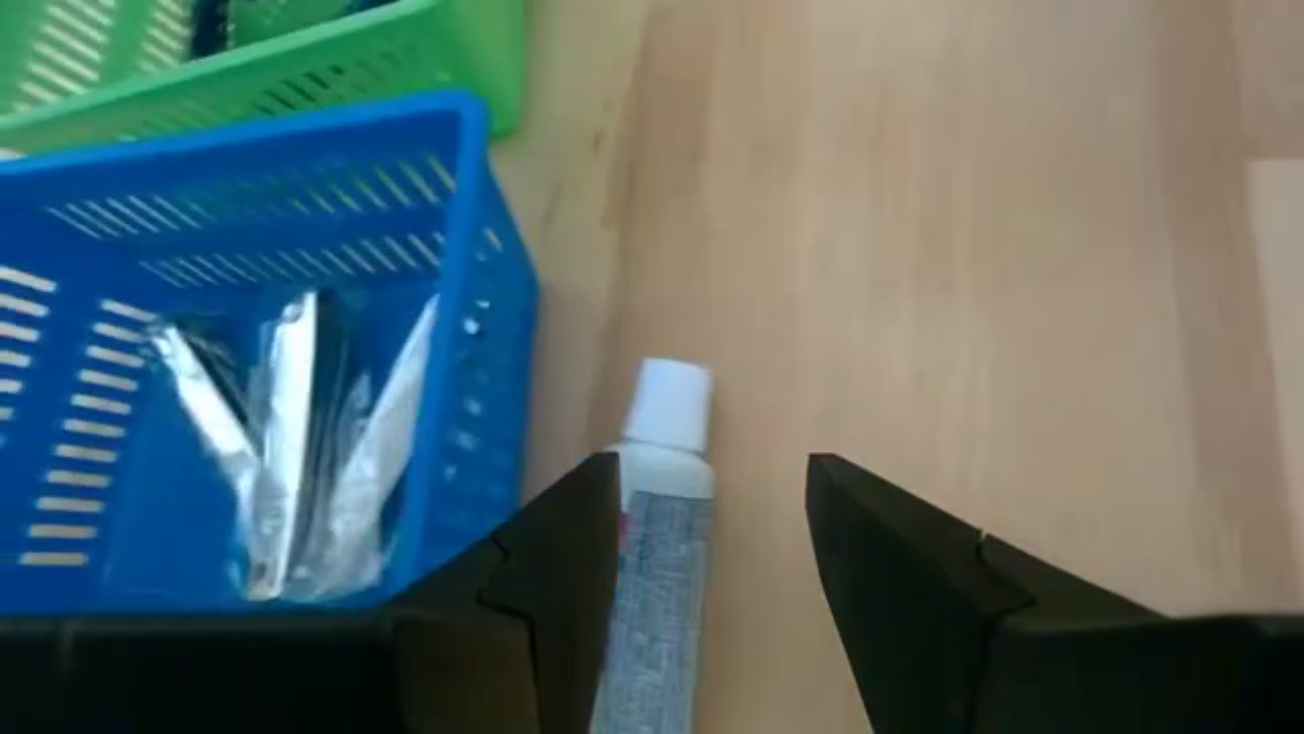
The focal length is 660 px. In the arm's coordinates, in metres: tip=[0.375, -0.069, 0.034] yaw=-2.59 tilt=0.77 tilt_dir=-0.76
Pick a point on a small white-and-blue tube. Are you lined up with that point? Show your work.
Small white-and-blue tube: at (663, 535)
Spot straight below the gripper: (748, 525)
Error right in the picture ≈ -0.015 m
Error up in the picture ≈ -0.004 m
Picture right, in the arm's axes = (cos(yaw), sin(yaw)) = (cos(-2.59), sin(-2.59)) = (-0.852, -0.524)
Picture up, in the arm's axes = (-sin(yaw), cos(yaw)) = (0.524, -0.852)
Move = error right × picture right + error up × picture up = -0.015 × (-0.852, -0.524) + (-0.004) × (0.524, -0.852) = (0.011, 0.011) m
Target = tip + move = (0.375, -0.069) + (0.011, 0.011) = (0.386, -0.058) m
Length of the move = √(0.011² + 0.011²) = 0.016 m
Lined up (within 0.02 m)? 0.016 < 0.02, so yes
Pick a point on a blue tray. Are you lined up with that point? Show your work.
Blue tray: at (243, 368)
Spot straight below the gripper: (748, 525)
Error right in the picture ≈ -0.140 m
Error up in the picture ≈ 0.049 m
Picture right, in the arm's axes = (cos(yaw), sin(yaw)) = (cos(-2.59), sin(-2.59)) = (-0.852, -0.524)
Picture up, in the arm's axes = (-sin(yaw), cos(yaw)) = (0.524, -0.852)
Move = error right × picture right + error up × picture up = -0.140 × (-0.852, -0.524) + 0.049 × (0.524, -0.852) = (0.145, 0.032) m
Target = tip + move = (0.375, -0.069) + (0.145, 0.032) = (0.520, -0.037) m
Length of the move = √(0.145² + 0.032²) = 0.148 m
Lined up (within 0.02 m)? 0.148 ≥ 0.02, so no
